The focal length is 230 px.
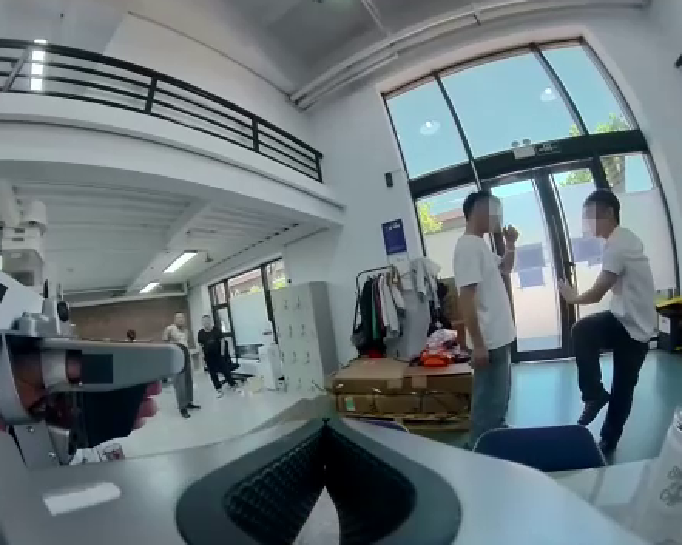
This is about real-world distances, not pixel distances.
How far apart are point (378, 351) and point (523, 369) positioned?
5.912 ft

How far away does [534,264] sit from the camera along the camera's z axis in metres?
2.412

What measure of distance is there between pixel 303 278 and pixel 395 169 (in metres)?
2.184

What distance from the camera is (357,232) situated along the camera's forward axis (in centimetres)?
335.4

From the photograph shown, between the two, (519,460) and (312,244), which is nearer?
(519,460)

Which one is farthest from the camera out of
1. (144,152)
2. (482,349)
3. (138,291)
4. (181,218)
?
(138,291)

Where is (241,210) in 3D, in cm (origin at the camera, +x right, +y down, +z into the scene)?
(-128.1, -82.7, 290.2)

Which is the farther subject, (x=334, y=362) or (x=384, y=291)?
(x=334, y=362)

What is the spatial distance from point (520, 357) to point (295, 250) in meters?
3.674

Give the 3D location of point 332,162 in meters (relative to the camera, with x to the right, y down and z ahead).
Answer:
(-0.124, -1.736, 3.601)

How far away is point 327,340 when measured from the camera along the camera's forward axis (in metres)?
3.347

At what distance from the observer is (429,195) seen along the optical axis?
3.068 m

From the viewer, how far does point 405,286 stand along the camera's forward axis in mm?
2739

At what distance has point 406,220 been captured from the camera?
2997mm

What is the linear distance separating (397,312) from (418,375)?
104.4 centimetres

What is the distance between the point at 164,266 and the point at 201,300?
1.707m

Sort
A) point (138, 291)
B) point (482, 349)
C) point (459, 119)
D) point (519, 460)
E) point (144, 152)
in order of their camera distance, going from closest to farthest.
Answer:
point (519, 460), point (482, 349), point (144, 152), point (459, 119), point (138, 291)

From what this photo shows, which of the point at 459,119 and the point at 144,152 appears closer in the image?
the point at 144,152

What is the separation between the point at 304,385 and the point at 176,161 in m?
3.214

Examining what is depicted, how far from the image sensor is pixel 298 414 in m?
2.476

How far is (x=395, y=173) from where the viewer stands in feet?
10.136

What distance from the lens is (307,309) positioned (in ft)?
10.739

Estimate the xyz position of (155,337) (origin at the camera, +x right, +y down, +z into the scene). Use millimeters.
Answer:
(-4571, 1465, 4642)
